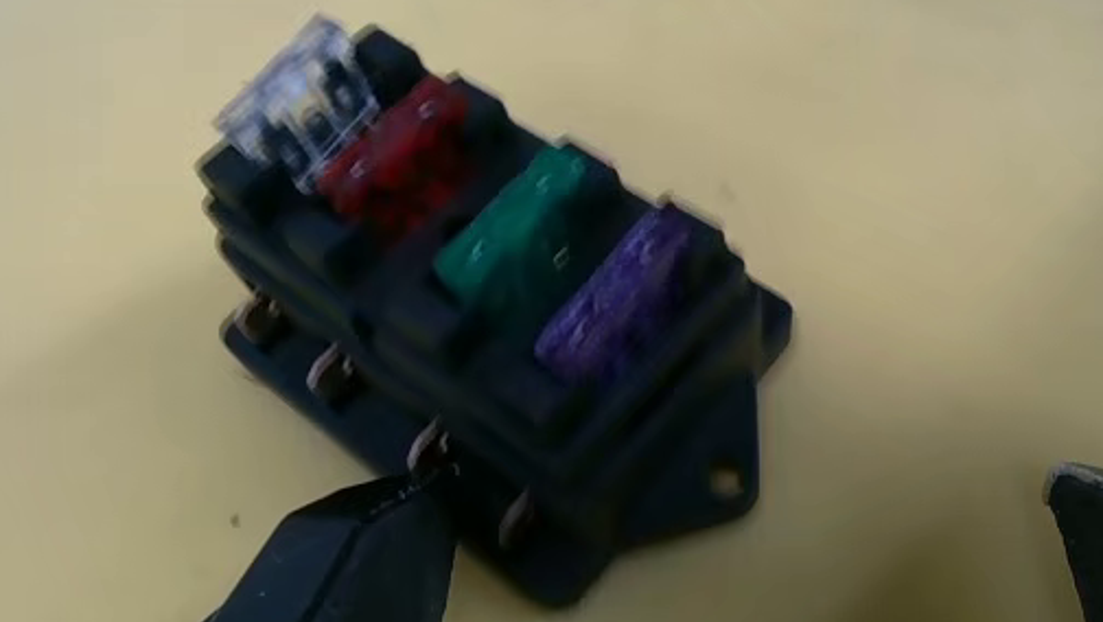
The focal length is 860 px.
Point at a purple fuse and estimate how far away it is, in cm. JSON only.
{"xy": [594, 336], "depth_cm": 9.2}
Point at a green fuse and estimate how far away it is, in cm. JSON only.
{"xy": [511, 268], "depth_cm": 9.5}
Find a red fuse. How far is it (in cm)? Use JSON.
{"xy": [403, 169], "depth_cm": 10.7}
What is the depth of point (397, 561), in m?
0.081
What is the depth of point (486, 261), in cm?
9.4
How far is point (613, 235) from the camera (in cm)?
9.9
